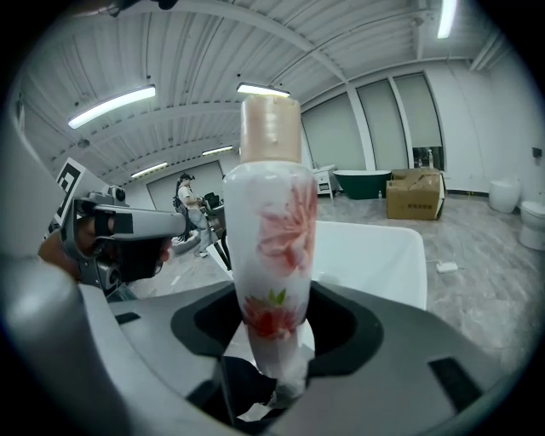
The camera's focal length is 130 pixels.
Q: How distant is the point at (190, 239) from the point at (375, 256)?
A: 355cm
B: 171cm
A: A
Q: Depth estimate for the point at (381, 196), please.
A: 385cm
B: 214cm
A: B
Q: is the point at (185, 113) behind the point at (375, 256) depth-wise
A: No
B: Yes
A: B
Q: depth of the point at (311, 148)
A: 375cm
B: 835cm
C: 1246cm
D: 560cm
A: A
